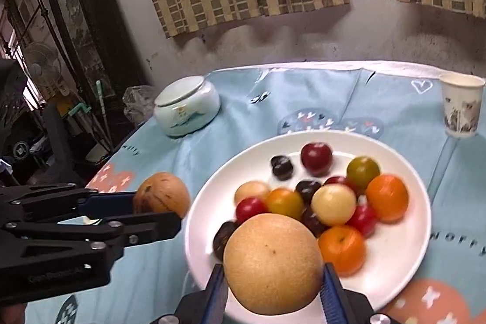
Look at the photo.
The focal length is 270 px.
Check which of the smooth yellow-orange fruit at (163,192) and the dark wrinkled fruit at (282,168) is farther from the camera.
the dark wrinkled fruit

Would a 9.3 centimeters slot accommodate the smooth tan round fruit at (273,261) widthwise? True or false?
true

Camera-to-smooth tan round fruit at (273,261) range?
about 10.0 centimeters

